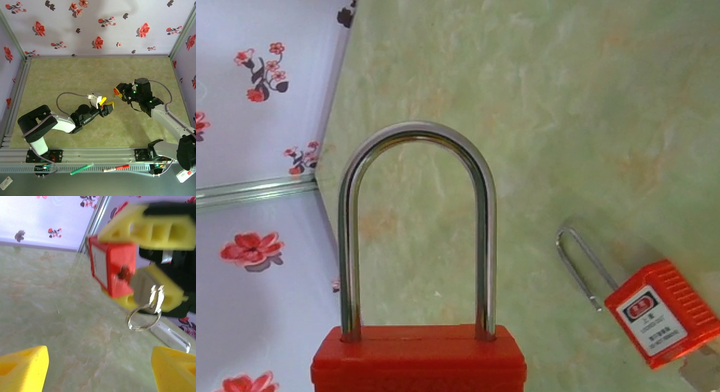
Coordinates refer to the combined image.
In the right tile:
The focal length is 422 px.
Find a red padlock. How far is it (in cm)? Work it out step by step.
Location: (661, 317)
Opposite edges: (609, 310), (665, 261)
Apparent size = √((665 − 609)² + (310 − 261)²) = 74 px
Actual size ≈ 4.0 cm
Depth = focal length × actual size ÷ apparent size = 422 × 4.0 ÷ 74 = 22.8 cm
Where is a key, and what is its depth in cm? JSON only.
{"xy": [708, 375], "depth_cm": 21.0}
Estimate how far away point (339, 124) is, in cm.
63.6
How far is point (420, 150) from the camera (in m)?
0.434
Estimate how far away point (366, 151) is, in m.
0.080
